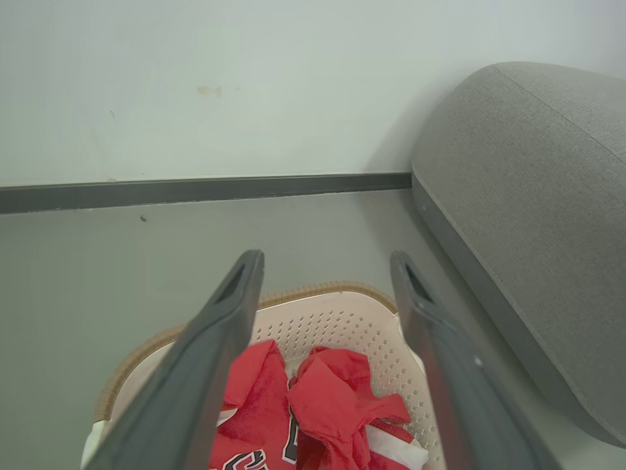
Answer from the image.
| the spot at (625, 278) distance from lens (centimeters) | 31.4 |
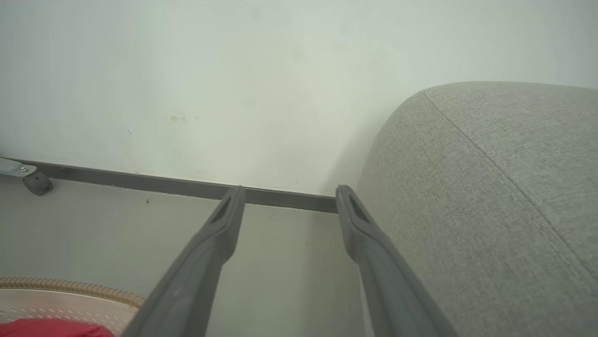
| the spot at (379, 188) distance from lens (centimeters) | 29.1 |
